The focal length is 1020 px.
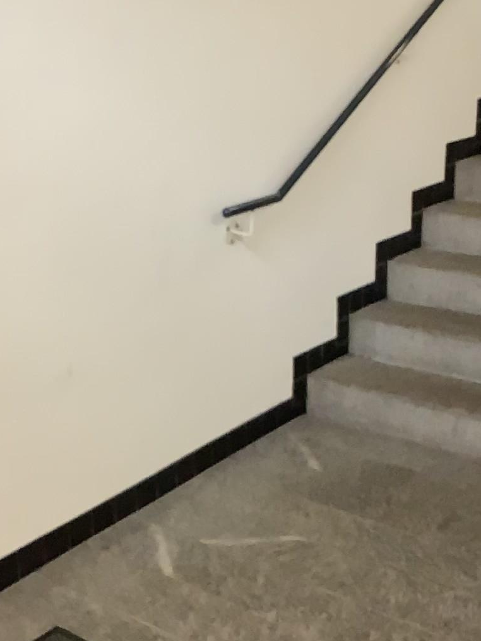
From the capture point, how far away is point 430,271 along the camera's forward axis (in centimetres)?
417

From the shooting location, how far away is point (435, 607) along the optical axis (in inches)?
104

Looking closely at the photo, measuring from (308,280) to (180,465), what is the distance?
0.90 m

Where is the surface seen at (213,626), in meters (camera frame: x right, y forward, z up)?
(-0.07, 2.57, -0.78)

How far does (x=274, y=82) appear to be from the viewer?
3421mm

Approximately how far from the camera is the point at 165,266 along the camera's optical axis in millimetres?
3123

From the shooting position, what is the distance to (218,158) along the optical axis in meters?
3.25

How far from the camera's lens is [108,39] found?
275 cm

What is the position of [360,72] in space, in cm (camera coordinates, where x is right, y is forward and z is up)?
(45, 386, 93)

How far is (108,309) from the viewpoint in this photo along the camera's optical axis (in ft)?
9.64

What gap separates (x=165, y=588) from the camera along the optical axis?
2.74m

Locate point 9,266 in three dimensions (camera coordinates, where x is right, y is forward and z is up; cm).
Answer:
(-59, 259, 14)

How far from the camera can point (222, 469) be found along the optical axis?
3.43 meters
